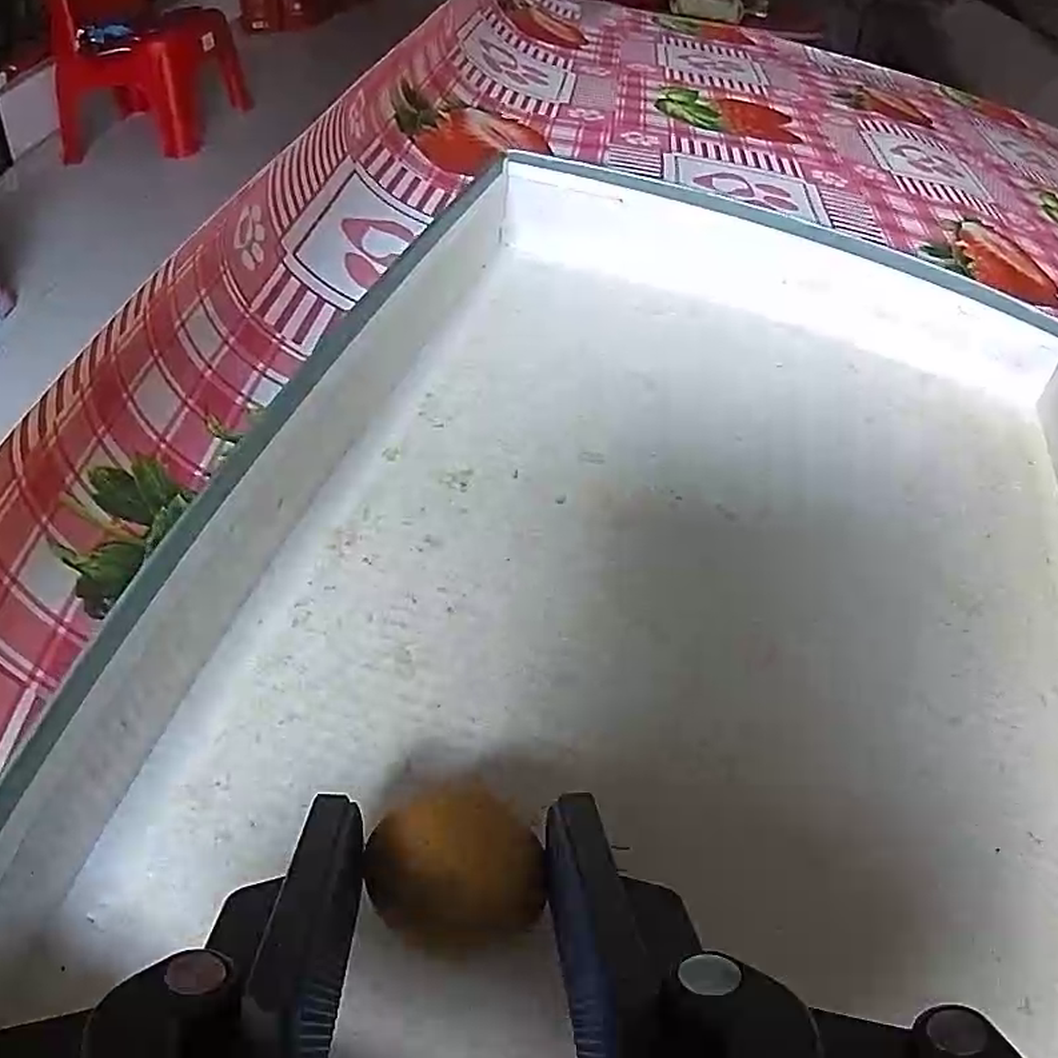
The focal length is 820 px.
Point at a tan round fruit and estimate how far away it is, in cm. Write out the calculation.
Location: (448, 859)
Endpoints: (420, 794), (486, 942)
Span in pixels = √((486 − 420)² + (942 − 794)²) = 162 px
True span ≈ 2.4 cm
Depth = focal length × true span ÷ span in pixels = 820 × 2.4 ÷ 162 = 12.1 cm
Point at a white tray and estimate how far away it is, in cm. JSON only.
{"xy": [709, 516], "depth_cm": 18.9}
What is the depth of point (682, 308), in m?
0.248
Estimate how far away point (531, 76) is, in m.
0.402
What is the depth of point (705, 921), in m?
0.131
